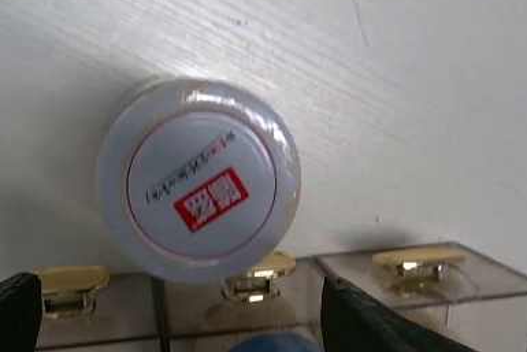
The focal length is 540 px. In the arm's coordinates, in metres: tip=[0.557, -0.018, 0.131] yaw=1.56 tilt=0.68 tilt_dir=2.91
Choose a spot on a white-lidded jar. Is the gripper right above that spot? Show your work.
White-lidded jar: at (197, 170)
Spot straight below the gripper: (171, 268)
Error right in the image ~ 0.008 m
Error up in the image ~ 0.030 m
Image right, in the arm's axes = (cos(yaw), sin(yaw)) = (cos(1.56), sin(1.56)) = (0.011, 1.000)
Image up, in the arm's axes = (-sin(yaw), cos(yaw)) = (-1.000, 0.011)
Move = error right * image right + error up * image up = 0.008 * (0.011, 1.000) + 0.030 * (-1.000, 0.011) = (-0.030, 0.008) m
Target = tip + move = (0.557, -0.018) + (-0.030, 0.008) = (0.527, -0.010) m
Length of the move = sqrt((-0.030)**2 + 0.008**2) = 0.031 m
Lined up (within 0.02 m)? 0.031 >= 0.02, so no
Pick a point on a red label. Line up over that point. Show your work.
Red label: at (215, 197)
Spot straight below the gripper: (171, 268)
Error right in the image ~ 0.014 m
Error up in the image ~ 0.022 m
Image right, in the arm's axes = (cos(yaw), sin(yaw)) = (cos(1.56), sin(1.56)) = (0.011, 1.000)
Image up, in the arm's axes = (-sin(yaw), cos(yaw)) = (-1.000, 0.011)
Move = error right * image right + error up * image up = 0.014 * (0.011, 1.000) + 0.022 * (-1.000, 0.011) = (-0.022, 0.014) m
Target = tip + move = (0.557, -0.018) + (-0.022, 0.014) = (0.535, -0.004) m
Length of the move = sqrt((-0.022)**2 + 0.014**2) = 0.026 m
Lined up to begin with (within 0.02 m)? 0.026 >= 0.02, so no
